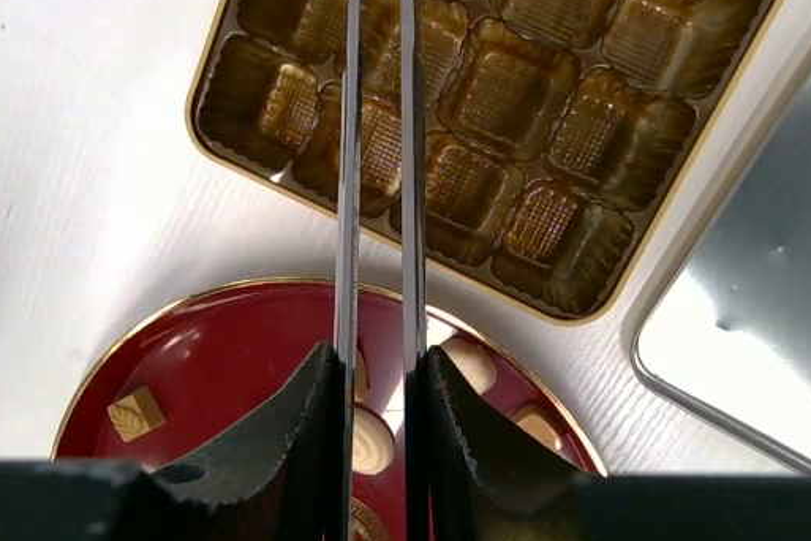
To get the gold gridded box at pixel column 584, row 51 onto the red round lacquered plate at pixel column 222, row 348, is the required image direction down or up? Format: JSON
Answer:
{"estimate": "down"}
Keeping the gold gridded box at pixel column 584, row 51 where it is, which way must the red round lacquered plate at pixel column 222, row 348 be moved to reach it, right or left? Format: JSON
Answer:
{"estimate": "right"}
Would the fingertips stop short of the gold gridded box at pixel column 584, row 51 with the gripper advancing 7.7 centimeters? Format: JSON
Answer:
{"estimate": true}
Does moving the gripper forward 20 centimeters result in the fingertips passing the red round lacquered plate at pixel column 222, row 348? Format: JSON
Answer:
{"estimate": true}
